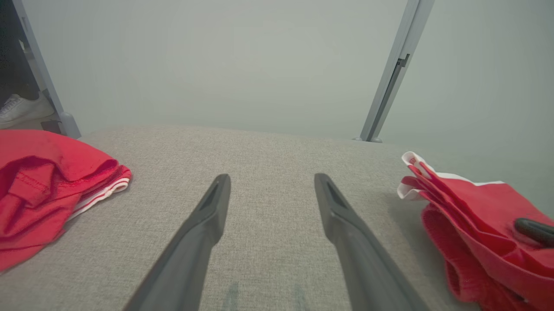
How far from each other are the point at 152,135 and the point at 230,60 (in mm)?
336

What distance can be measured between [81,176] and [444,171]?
18.73 inches

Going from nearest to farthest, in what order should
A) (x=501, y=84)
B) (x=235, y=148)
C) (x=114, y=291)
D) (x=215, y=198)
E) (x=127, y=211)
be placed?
(x=215, y=198), (x=114, y=291), (x=127, y=211), (x=235, y=148), (x=501, y=84)

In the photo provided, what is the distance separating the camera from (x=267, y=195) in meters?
0.24

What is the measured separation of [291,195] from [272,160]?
0.07 metres

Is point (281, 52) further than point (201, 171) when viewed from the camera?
Yes

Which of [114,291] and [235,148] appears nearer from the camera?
[114,291]

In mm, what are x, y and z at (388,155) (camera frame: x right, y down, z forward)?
(189, -16, 356)

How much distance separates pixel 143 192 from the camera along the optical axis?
22.7cm

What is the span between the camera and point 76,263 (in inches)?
6.27

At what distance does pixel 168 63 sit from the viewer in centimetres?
57.2

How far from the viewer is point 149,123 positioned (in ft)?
2.18

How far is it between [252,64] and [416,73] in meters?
0.47

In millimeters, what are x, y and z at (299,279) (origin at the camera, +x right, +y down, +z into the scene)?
(18, 89, 165)

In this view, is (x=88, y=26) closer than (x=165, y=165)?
No

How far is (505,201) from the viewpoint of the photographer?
0.696 ft

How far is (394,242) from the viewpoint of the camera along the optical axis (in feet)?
0.66

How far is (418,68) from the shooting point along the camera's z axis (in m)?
0.59

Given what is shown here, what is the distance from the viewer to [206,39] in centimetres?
54.3

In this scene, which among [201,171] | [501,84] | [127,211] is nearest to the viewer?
[127,211]

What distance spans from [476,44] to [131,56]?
938mm

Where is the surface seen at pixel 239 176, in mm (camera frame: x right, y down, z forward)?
(-46, 14, 262)

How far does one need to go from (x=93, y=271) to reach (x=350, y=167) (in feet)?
0.98
